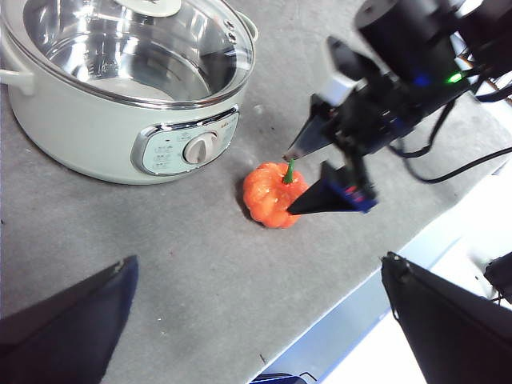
Prompt: Where does the pot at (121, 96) sit relative to the end effector, in its frame, along all three axes?
Response: left 11.4 cm / up 4.1 cm / forward 19.0 cm

Prompt: To center the gripper on the pumpkin, go left or right?
Response: right

Prompt: How far forward along the gripper's pointing direction does the pumpkin sit relative to the gripper's fingertips?
Response: 28.7 cm

